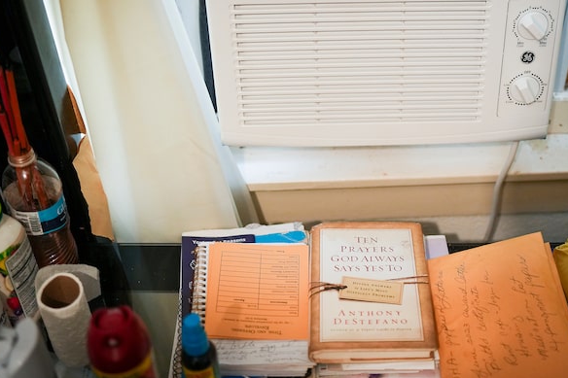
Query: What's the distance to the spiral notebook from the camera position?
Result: 102.7 centimetres
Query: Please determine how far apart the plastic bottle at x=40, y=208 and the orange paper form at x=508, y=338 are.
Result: 55.4 centimetres
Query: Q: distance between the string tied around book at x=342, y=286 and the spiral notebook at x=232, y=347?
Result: 14.6 centimetres
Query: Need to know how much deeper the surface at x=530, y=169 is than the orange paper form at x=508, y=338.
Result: 30.9 centimetres
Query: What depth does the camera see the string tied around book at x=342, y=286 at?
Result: 107.8 centimetres
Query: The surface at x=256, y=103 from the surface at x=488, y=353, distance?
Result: 42.9 centimetres
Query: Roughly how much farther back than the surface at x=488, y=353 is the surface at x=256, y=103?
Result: 15.7 centimetres
